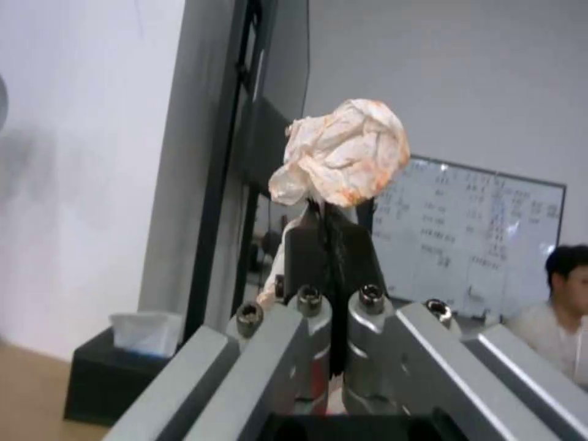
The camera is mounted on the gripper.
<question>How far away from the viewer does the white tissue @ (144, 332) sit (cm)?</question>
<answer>58.9 centimeters</answer>
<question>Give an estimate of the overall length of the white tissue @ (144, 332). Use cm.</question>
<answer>12.6 centimeters</answer>
